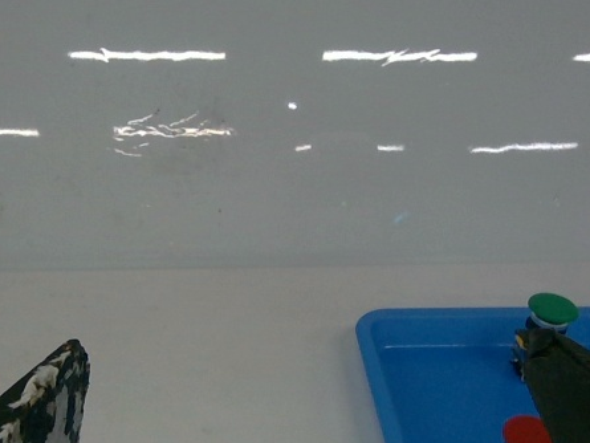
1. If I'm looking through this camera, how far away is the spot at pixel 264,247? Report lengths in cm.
The depth is 66 centimeters.
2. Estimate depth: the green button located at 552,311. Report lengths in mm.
About 449 millimeters from the camera.
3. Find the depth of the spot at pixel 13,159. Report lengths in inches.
That's 24 inches.
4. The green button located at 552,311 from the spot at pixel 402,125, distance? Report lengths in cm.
The distance is about 29 centimeters.
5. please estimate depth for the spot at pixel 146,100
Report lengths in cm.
It's about 61 centimeters away.
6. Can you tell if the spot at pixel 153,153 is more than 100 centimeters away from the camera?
no
